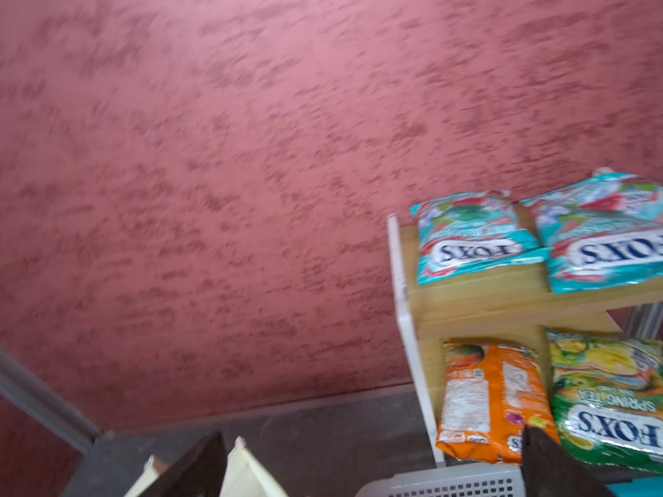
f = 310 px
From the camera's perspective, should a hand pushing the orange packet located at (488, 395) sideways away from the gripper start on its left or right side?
left
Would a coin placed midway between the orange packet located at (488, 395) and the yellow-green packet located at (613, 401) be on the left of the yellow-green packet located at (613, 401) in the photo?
yes
